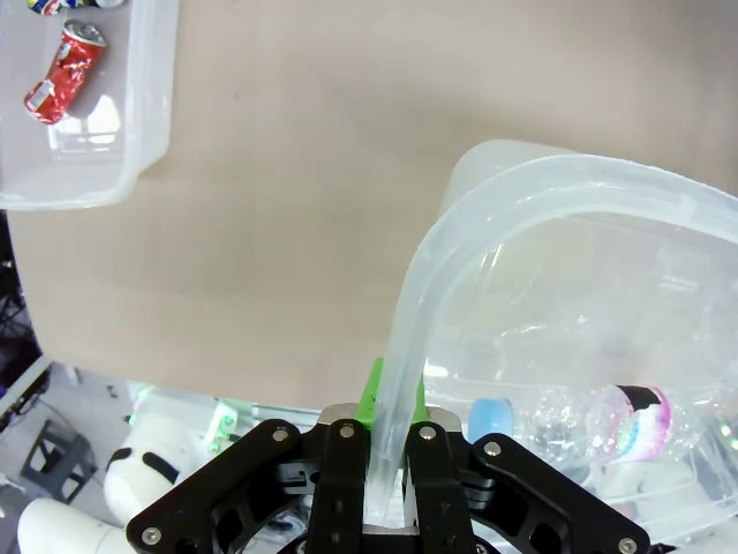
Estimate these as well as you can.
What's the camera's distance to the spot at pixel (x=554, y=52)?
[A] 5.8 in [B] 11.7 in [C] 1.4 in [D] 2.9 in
[B]
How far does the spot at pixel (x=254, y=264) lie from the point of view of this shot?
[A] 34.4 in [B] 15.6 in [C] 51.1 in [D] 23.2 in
[B]
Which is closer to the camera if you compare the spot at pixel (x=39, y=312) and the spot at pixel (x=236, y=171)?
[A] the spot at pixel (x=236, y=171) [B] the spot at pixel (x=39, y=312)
[A]
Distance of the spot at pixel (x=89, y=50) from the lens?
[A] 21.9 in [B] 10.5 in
[B]
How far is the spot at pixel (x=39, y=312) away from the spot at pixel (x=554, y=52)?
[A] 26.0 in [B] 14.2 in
[A]
